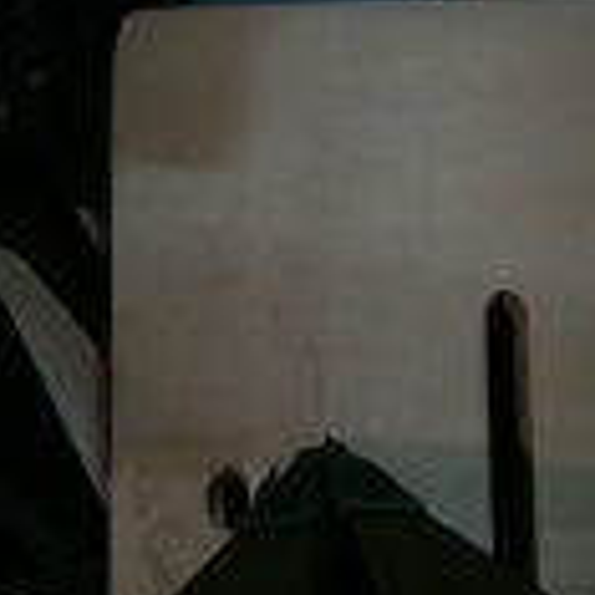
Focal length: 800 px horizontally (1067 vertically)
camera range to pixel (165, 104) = 5.5 inches.
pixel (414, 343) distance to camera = 5.3 inches.
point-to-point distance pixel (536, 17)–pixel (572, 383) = 1.9 inches.
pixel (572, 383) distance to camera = 5.3 inches.
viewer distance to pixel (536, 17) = 5.6 inches.
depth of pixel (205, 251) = 5.4 inches.
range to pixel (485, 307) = 5.4 inches.
